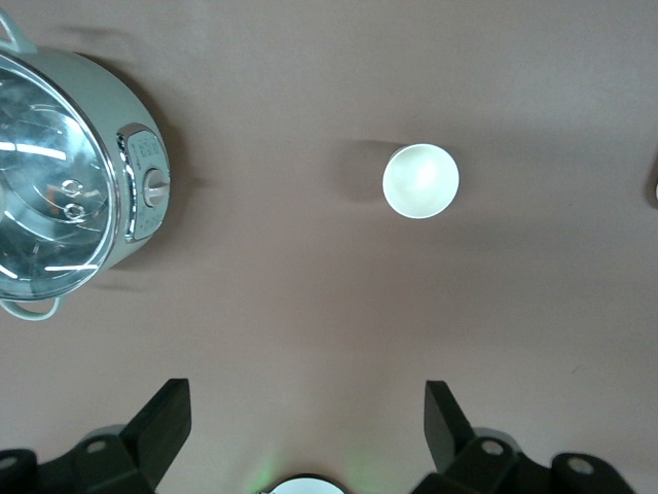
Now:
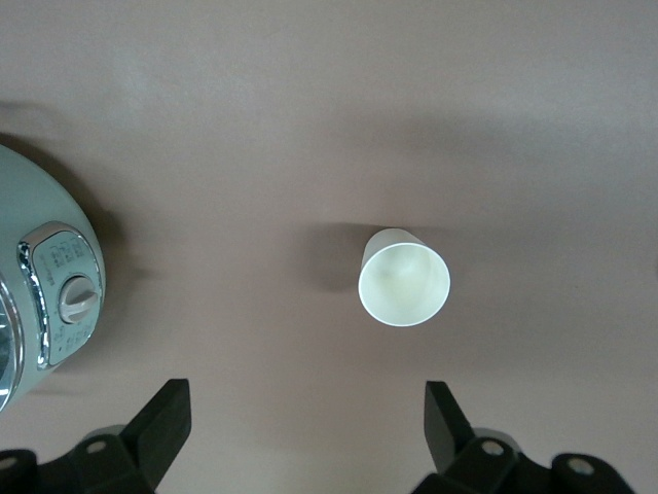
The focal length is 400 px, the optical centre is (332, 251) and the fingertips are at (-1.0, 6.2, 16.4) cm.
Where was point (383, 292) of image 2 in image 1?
[402, 196]
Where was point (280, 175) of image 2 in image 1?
[318, 97]
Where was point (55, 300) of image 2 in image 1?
[141, 182]
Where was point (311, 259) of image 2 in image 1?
[341, 172]
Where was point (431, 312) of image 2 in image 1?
[441, 207]
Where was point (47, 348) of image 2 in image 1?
[134, 222]
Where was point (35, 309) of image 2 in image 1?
[128, 184]
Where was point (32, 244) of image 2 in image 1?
[126, 135]
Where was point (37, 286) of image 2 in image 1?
[129, 169]
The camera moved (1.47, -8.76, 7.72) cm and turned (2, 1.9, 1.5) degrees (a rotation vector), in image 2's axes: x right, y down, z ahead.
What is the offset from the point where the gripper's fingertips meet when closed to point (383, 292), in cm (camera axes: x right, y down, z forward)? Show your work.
In image 1: (402, 196)
Lens distortion: small
Corrected for the turn = (402, 196) rotated by (-2, -1.9, -1.5) degrees = (387, 209)
Disparity in y = 209 - 292 = -83 px
Pixels from centre = 209 - 251 = -42 px
Depth = (focal length * move down - pixels from centre * move ahead) / disparity = (400 * (-8.76) - (-42) * 7.72) / (-83) = (-3504 - (-324.24)) / (-83) = -3179.76 / (-83) = 38.3 cm
Right of the camera = (x - centre x) * depth / focal length = (383 - 332) * 38.3 / 400 = 4.9 cm
Down from the camera = (y - centre y) * depth / focal length = (292 - 251) * 38.3 / 400 = 3.9 cm
Offset = (right, down, depth) - fingertips = (4.9, 3.9, 38.3) - (-1.0, 6.2, 16.4) = (5.9, -2.3, 21.9) cm
Between the fingers? no
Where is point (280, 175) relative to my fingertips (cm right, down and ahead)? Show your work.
In image 1: (318, 97)
Lens distortion: small
Corrected for the turn = (318, 97) rotated by (-2, -1.9, -1.5) degrees = (301, 113)
Disparity in y = 113 - 175 = -62 px
Pixels from centre = 113 - 251 = -138 px
Depth = (focal length * move down - pixels from centre * move ahead) / disparity = (400 * (-8.76) - (-138) * 7.72) / (-62) = (-3504 - (-1065.36)) / (-62) = -2438.64 / (-62) = 39.3 cm
Right of the camera = (x - centre x) * depth / focal length = (280 - 332) * 39.3 / 400 = -5.1 cm
Down from the camera = (y - centre y) * depth / focal length = (175 - 251) * 39.3 / 400 = -7.5 cm
Offset = (right, down, depth) - fingertips = (-5.1, -7.5, 39.3) - (-1.0, 6.2, 16.4) = (-4.1, -13.7, 22.9) cm
Between the fingers? no
